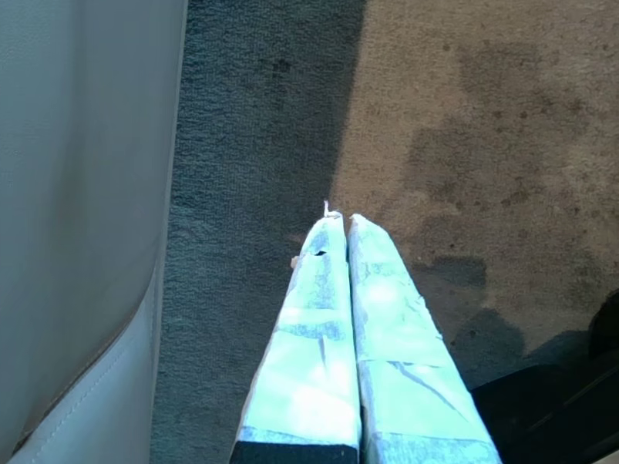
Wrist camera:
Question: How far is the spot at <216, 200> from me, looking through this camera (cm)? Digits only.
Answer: 52.2

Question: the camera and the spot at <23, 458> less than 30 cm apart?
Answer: Yes

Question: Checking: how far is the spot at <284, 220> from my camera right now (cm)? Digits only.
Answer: 52.6

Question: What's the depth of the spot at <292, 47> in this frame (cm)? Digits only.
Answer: 48.7

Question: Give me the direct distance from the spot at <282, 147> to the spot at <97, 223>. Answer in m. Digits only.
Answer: 0.320

